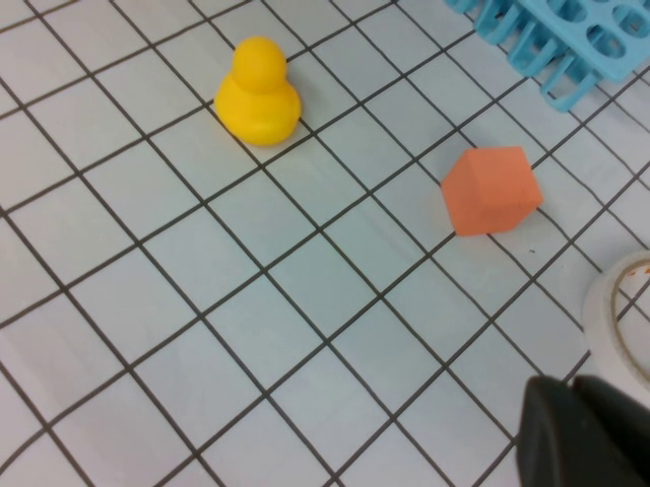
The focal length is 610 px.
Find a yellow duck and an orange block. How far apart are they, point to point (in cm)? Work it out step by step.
Yellow duck: pixel (256, 100), depth ≈ 33.8 cm
Orange block: pixel (491, 188), depth ≈ 32.9 cm
Offset across the image ≈ 13.6 cm
Depth offset = 33.8 - 32.9 = 0.9 cm
Total distance = √(offset across the image² + depth offset²) = √(13.6² + 0.9²) = 13.6 cm
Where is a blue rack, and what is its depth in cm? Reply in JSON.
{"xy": [592, 41], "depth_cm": 39.7}
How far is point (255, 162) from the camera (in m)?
0.351
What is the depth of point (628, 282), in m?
0.373
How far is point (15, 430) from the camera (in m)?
0.267
